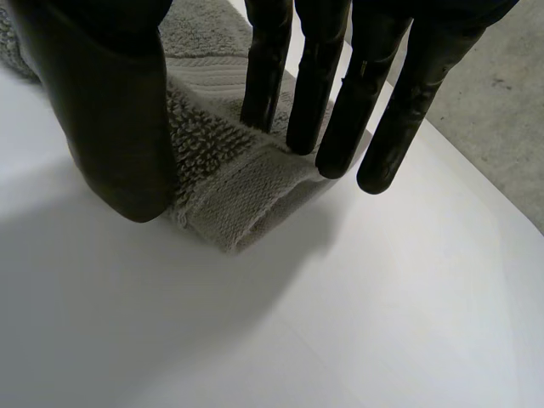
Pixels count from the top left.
How much farther than the surface at (250, 357) is the surface at (454, 320) from the camera? 8.3 cm
How much farther than the surface at (445, 354) is the surface at (405, 229) from the camera? 4.6 cm
How much farther than the surface at (263, 360) is the surface at (364, 353) from the camera? 2.9 cm
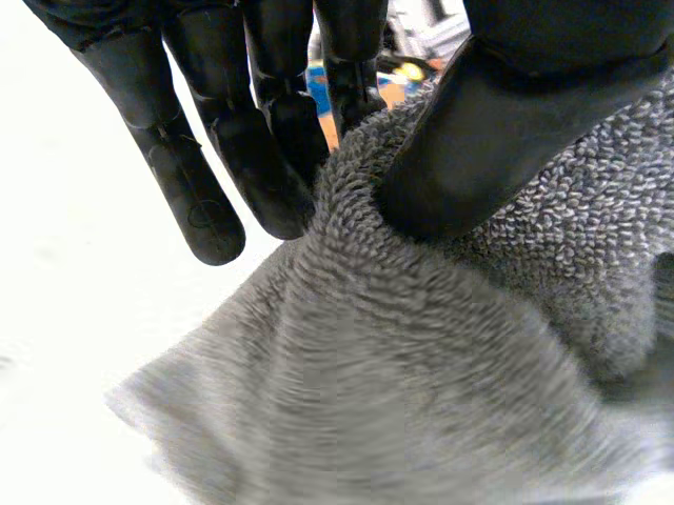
How much farther than the surface at (32, 395) is the surface at (87, 132) from the camera? 14.7 cm
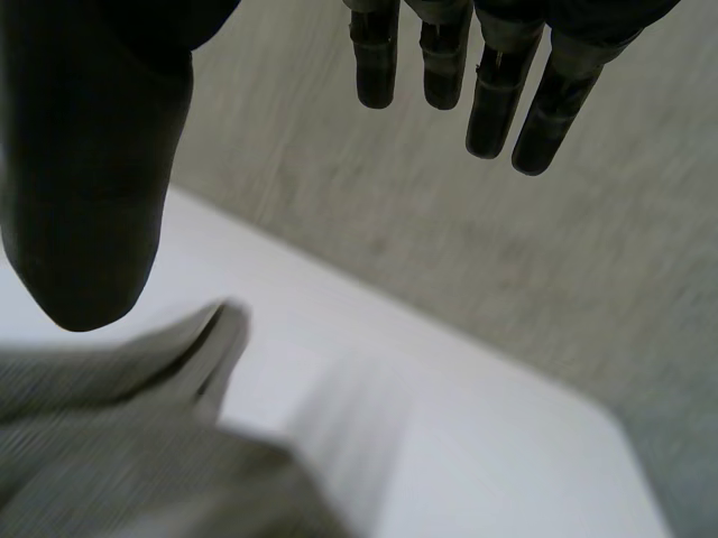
How much farther than the surface at (159, 426) is the surface at (634, 381) from the camera? 32.3 cm
